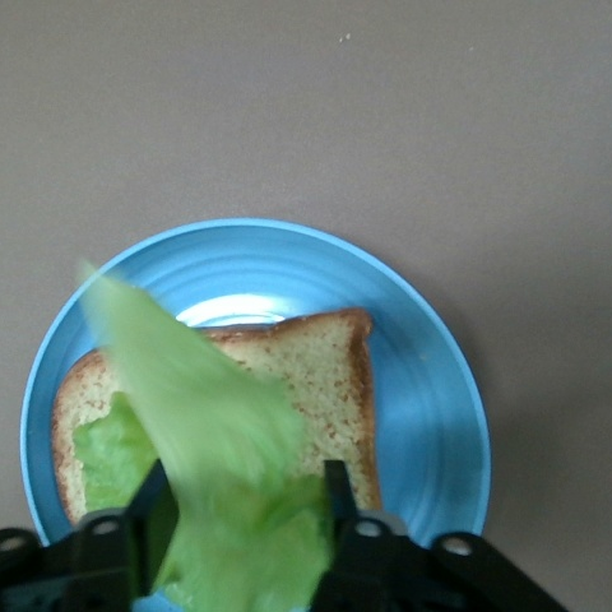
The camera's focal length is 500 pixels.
Would the gripper be moving away from the plate near (x=436, y=421) if it traveled left? Write 1 for yes and 0 for no. 1
Is the direct distance between the lettuce near (x=207, y=408) and the gripper's fingertips at most 20 millimeters? Write 1 for yes and 0 for no. 0
In image coordinates, is the end effector's position left of the bread near (x=321, y=370)? Write 1 for yes and 0 for no. 1
Considering only up and down in the image, which one takes the gripper toward the bread near (x=321, y=370)? up
